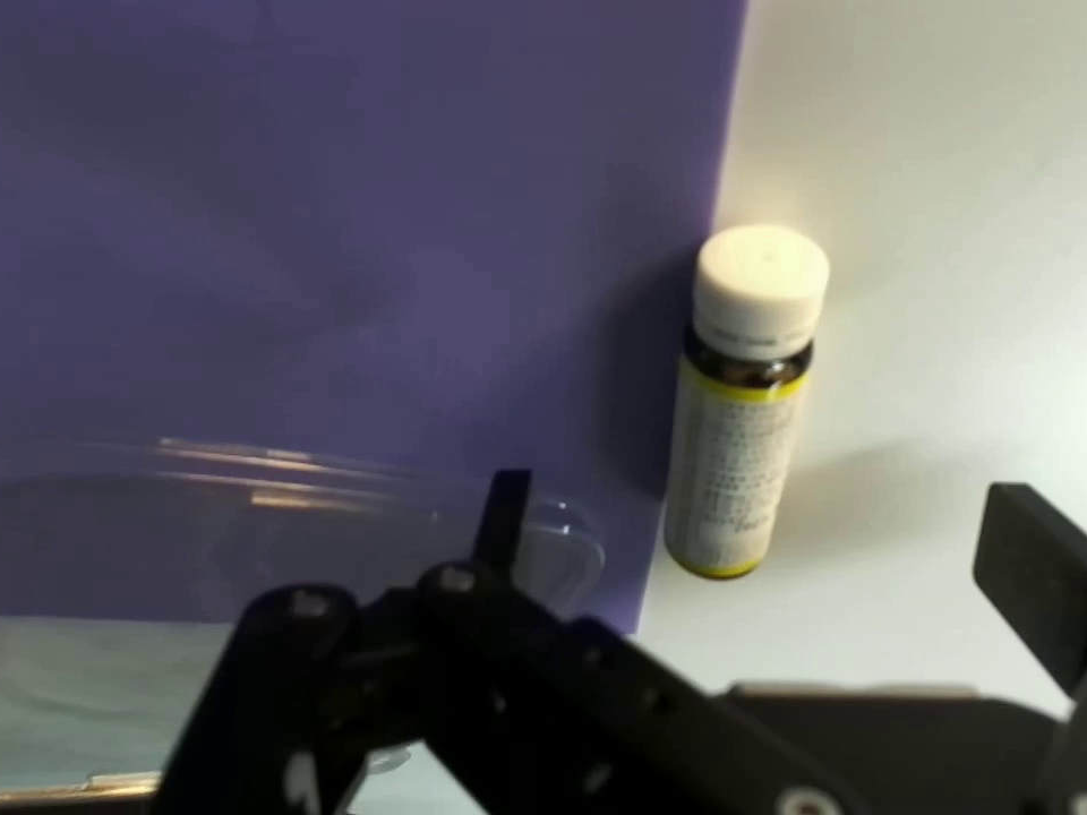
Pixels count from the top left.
How wide should I open the fingers to get around the bottle (meters)? Number only. 0.023
Quick one: depth of the bottle (meters)? Number only. 0.142
